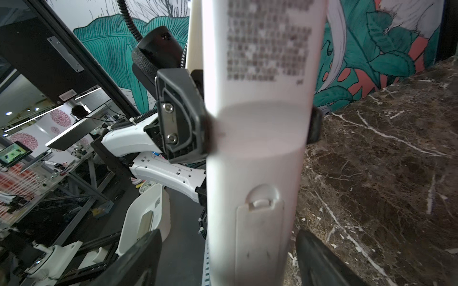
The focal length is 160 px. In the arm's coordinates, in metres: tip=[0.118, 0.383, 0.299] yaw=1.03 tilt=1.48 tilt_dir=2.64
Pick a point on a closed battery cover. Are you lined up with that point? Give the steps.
Closed battery cover: at (260, 235)
Where the gripper would land if lowered vertically: (225, 239)
Gap right in the image ≈ 0.022 m
Gap up in the image ≈ -0.008 m (measured parallel to the ground, though from here the point appears above the landing spot)
Image right, in the arm's axes = (cos(yaw), sin(yaw)) = (cos(1.03), sin(1.03)) = (0.515, 0.857)
Image up, in the arm's axes = (-sin(yaw), cos(yaw)) = (-0.857, 0.515)
Move = gap right × image right + gap up × image up = 0.022 × (0.515, 0.857) + (-0.008) × (-0.857, 0.515) = (0.018, 0.015) m
Goal = tip + move = (0.118, 0.383) + (0.018, 0.015) = (0.136, 0.398) m
Distance to move = √(0.018² + 0.015²) = 0.023 m
Lined up (within 0.02 m)? 0.023 ≥ 0.02, so no
